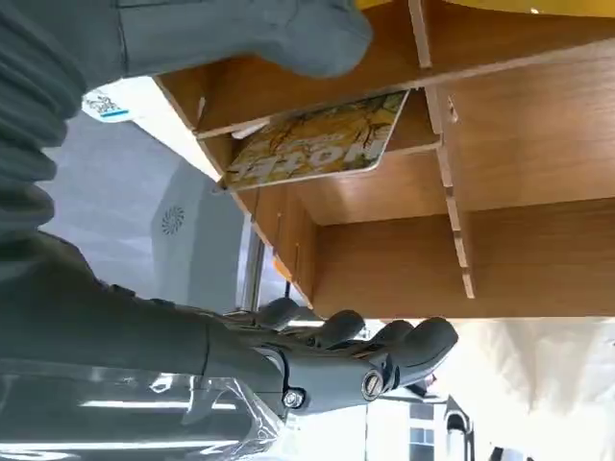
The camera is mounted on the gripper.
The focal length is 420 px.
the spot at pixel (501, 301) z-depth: 0.214 m
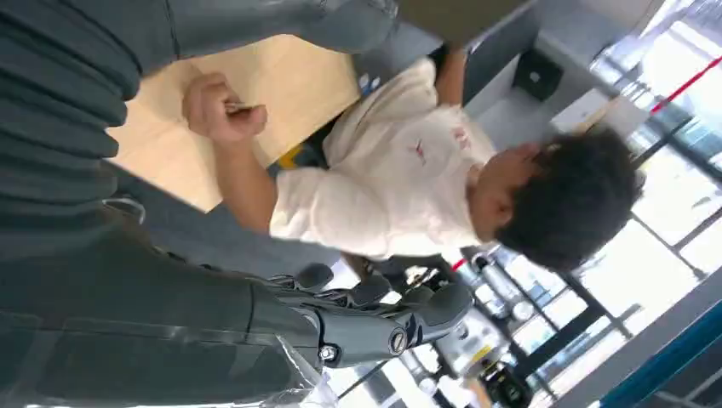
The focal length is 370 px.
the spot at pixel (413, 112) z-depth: 0.831 m
